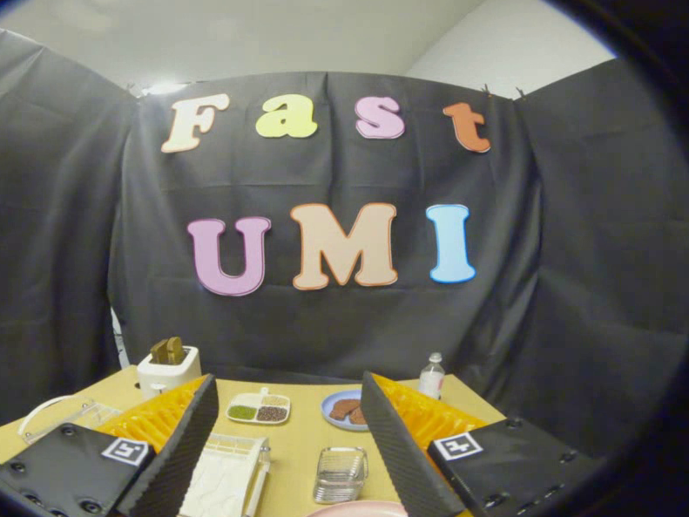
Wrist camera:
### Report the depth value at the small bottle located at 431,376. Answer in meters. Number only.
0.607

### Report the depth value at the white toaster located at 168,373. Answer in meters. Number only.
0.491

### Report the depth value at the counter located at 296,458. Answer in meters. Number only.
0.436

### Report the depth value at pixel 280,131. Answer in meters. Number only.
0.982

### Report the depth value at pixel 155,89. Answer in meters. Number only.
1.025

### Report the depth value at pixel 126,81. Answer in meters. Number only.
0.965

